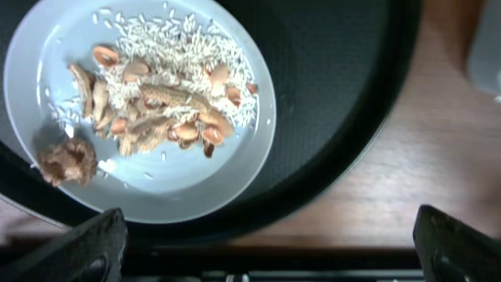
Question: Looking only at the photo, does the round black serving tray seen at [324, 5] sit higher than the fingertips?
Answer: yes

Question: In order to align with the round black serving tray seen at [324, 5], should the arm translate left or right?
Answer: right

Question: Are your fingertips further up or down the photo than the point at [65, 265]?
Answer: up

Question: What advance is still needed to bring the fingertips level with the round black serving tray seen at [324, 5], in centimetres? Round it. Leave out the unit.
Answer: 15

